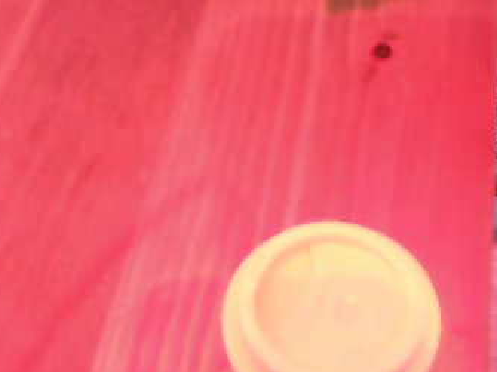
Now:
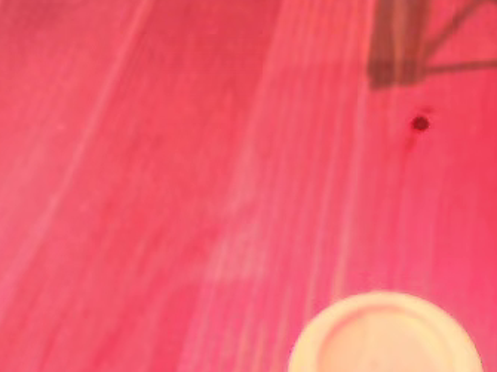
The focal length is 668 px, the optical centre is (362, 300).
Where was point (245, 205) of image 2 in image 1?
[188, 134]
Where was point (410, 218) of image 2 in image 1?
[369, 152]
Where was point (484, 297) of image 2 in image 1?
[447, 237]
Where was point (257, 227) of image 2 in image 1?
[201, 159]
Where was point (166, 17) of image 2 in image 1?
out of view
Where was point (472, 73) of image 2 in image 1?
out of view
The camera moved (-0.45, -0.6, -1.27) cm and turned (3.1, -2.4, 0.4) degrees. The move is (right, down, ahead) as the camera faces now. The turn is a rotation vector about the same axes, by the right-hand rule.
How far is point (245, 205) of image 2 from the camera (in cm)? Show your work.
Match in image 1: (188, 134)
Lens distortion: small
Without the rotation = (188, 134) rotated by (-3.1, 2.4, -0.4) degrees = (218, 174)
Disparity in y = 174 - 205 = -31 px
Pixels from centre = 174 - 300 = -126 px
Depth = (focal length · move down - pixels from centre · move ahead) / disparity = (668 · (-0.6) - (-126) · (-1.27)) / (-31) = (-400.8 - 160.02) / (-31) = -560.82 / (-31) = 18.1 cm
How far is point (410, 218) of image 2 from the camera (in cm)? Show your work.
Match in image 1: (369, 152)
Lens distortion: small
Without the rotation = (369, 152) rotated by (-3.1, 2.4, -0.4) degrees = (396, 189)
Disparity in y = 189 - 218 = -29 px
Pixels from centre = 189 - 300 = -111 px
Depth = (focal length · move down - pixels from centre · move ahead) / disparity = (668 · (-0.6) - (-111) · (-1.27)) / (-29) = (-400.8 - 140.97) / (-29) = -541.77 / (-29) = 18.7 cm
